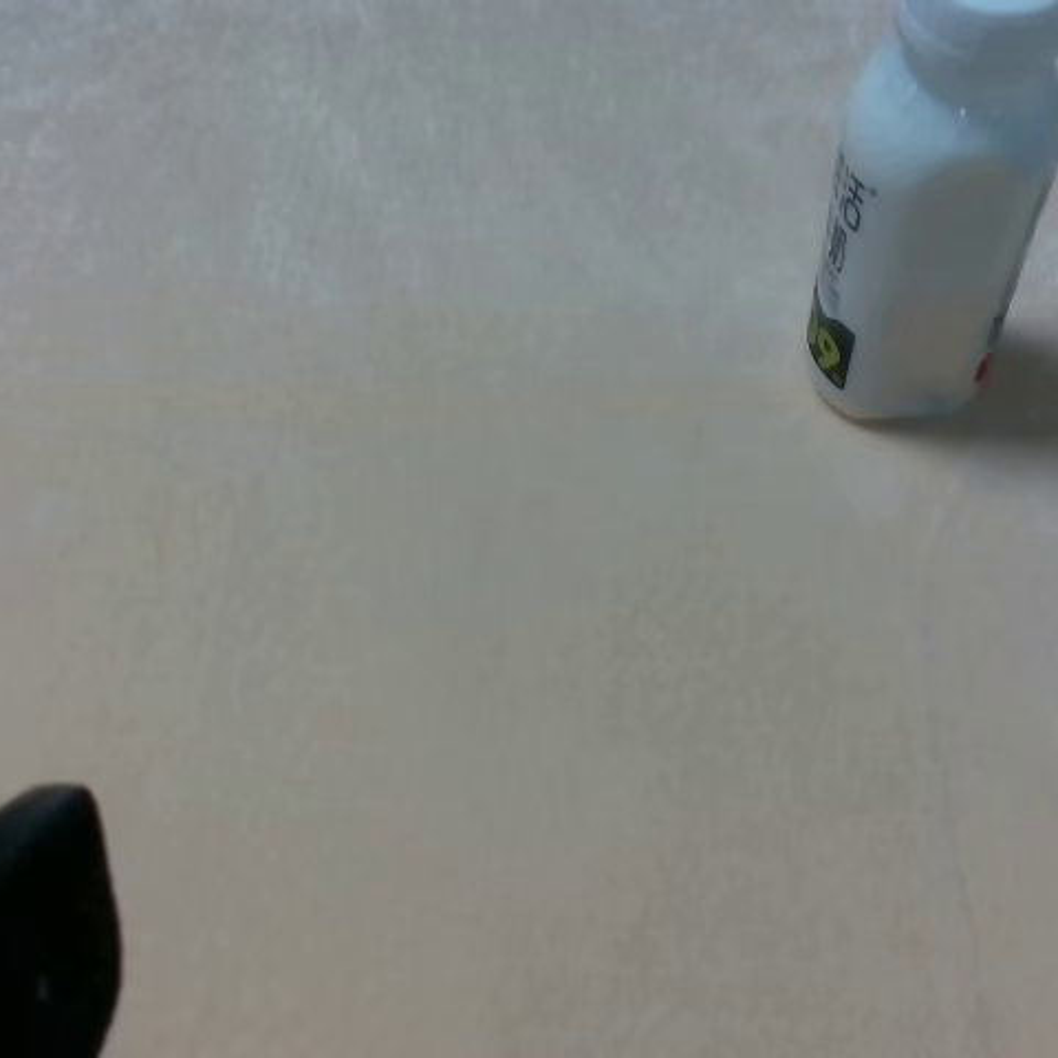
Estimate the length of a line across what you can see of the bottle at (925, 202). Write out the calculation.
True size ≈ 5.4 cm
Endpoints: (832, 187), (1036, 222)
Size in pixels = √((1036 − 832)² + (222 − 187)²) = 207 px
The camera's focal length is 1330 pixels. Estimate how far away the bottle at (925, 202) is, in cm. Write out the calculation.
Depth = focal length × true size / size in pixels = 1330 × 5.4 / 207 = 34.7 cm
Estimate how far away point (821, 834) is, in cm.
34.0
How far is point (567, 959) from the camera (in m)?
0.32
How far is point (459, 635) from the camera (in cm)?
37.3
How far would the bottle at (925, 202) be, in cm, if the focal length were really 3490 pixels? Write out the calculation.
Depth = focal length × true size / size in pixels = 3490 × 5.4 / 207 = 91.0 cm
